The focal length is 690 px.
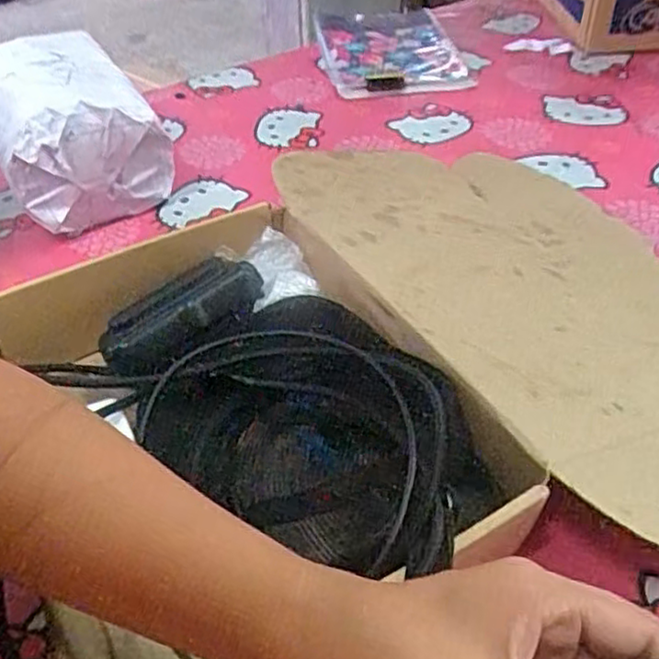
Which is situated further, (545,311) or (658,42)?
(658,42)

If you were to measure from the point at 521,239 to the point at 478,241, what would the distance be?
4.0cm

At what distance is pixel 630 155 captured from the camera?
0.642 metres

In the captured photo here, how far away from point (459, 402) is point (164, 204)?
1.161 feet

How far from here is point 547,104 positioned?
0.719m

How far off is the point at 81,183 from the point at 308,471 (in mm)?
304

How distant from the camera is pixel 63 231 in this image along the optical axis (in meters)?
0.561

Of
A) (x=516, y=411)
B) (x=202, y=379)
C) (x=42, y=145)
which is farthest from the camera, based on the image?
(x=42, y=145)

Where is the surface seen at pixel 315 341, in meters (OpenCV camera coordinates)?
(-0.008, 0.007, 0.406)

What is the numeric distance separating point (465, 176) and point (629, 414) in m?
0.302

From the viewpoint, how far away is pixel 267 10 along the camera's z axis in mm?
1718

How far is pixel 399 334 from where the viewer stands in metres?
0.408

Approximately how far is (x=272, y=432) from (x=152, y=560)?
0.174 meters

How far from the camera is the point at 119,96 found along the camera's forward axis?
541 millimetres

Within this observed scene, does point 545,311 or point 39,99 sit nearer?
point 545,311

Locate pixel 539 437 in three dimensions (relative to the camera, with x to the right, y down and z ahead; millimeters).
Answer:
(105, 54, 350)

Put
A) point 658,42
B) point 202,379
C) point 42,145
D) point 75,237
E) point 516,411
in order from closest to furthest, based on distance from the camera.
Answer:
point 516,411, point 202,379, point 42,145, point 75,237, point 658,42

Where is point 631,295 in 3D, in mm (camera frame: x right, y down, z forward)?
(220, -25, 510)

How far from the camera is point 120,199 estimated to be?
573mm

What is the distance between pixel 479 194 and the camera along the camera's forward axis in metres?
0.602

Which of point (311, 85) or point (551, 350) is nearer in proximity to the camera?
point (551, 350)

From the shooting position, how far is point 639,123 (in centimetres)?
67.5

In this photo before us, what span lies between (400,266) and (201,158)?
0.977 feet
